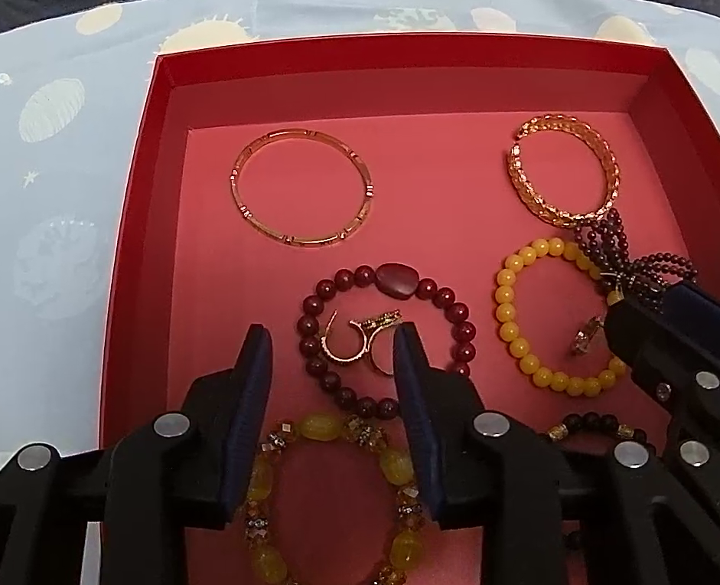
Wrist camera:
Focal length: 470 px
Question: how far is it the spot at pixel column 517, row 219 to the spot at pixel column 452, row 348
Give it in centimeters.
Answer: Around 6.4 centimetres.

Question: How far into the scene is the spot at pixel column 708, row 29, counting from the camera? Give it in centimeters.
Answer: Around 26.1 centimetres.

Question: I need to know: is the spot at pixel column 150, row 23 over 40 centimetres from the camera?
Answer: No.

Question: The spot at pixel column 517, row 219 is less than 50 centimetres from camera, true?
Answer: Yes.

